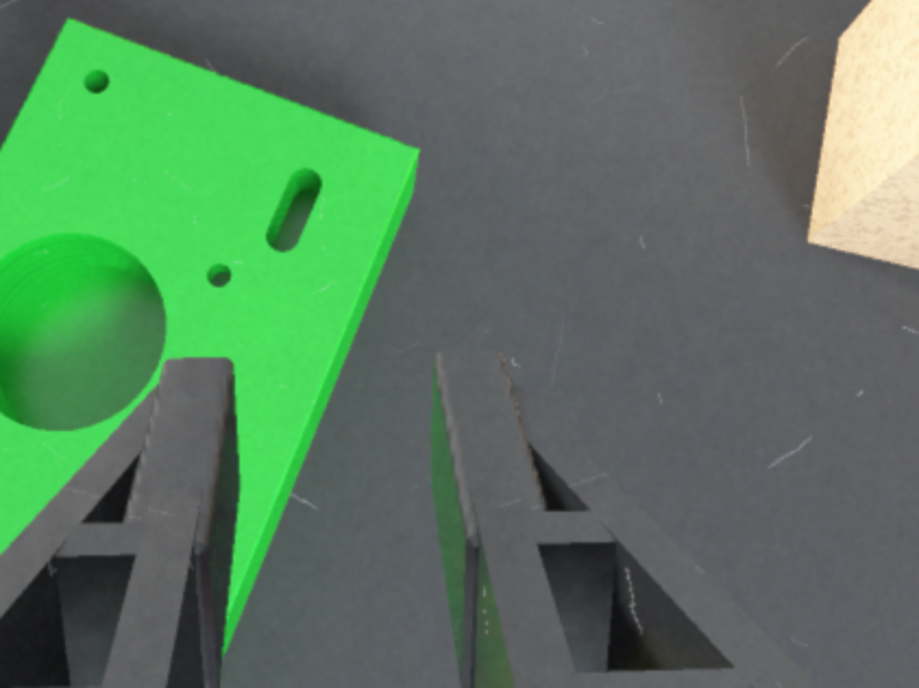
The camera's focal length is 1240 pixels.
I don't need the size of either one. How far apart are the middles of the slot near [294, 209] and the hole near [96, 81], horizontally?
5.4cm.
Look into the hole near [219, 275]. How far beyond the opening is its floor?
0.7cm.
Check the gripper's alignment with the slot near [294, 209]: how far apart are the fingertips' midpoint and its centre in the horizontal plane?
7.0cm.
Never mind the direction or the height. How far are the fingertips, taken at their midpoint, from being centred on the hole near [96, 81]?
11.4cm.
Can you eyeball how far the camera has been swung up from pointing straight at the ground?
13 degrees.
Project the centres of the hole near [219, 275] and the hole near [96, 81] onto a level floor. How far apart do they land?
5.4cm.
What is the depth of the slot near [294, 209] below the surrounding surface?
1.5cm.
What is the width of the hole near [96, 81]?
0.6cm.
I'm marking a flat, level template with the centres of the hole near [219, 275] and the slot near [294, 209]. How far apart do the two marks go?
2.2cm.
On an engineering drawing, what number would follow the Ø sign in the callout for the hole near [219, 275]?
0.5cm.
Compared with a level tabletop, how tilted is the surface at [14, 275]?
90 degrees.
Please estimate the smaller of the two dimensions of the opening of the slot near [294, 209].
0.7cm.
